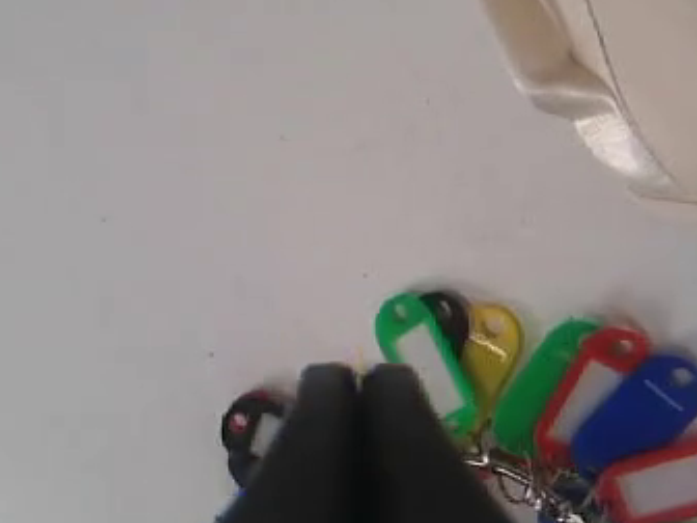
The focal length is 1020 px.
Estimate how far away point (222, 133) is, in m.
0.354
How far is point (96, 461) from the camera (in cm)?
37.7
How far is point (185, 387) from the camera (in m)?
0.362
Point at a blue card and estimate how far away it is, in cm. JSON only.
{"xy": [658, 401], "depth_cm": 29.6}
